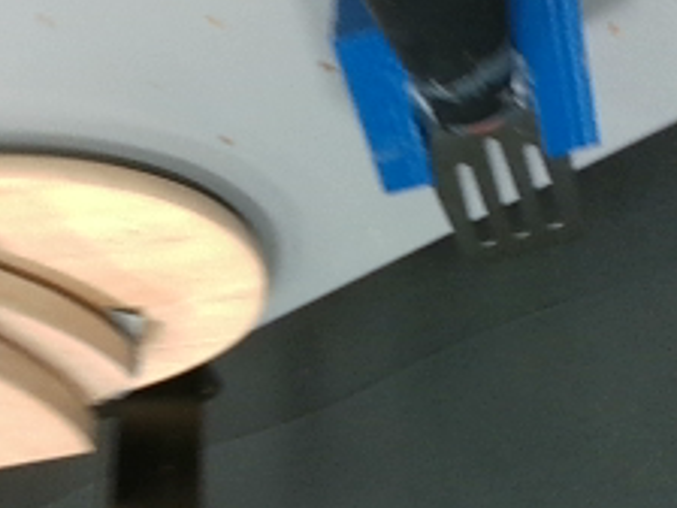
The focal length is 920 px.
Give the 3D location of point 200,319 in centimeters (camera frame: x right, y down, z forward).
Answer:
(-4.5, 2.1, 30.5)

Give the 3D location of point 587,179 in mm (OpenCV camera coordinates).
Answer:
(128, -38, 471)

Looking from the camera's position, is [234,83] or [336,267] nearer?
[234,83]

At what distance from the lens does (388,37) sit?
0.165 meters

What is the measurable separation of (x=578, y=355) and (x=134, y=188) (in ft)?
0.803

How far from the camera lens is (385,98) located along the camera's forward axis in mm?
193

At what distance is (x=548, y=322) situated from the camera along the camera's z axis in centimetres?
44.2

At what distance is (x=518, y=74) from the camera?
7.43 inches

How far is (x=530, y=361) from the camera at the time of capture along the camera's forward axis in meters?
0.437

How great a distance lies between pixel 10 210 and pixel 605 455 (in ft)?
0.863

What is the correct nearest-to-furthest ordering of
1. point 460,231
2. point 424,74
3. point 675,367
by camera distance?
point 424,74 → point 460,231 → point 675,367

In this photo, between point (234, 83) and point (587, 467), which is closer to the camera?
point (234, 83)

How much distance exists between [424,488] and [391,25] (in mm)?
322

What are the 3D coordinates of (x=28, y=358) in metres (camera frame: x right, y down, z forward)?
(-0.091, 0.031, 0.279)

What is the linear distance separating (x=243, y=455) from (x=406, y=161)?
0.363 metres

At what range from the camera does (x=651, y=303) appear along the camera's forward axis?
1.360ft

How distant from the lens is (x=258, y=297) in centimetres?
29.8

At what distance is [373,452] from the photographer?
1.550 feet

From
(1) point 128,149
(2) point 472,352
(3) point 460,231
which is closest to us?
(1) point 128,149

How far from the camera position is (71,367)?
0.288 metres

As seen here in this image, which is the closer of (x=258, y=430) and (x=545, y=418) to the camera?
(x=545, y=418)

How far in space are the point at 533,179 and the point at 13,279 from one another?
0.511ft

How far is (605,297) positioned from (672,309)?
0.107ft
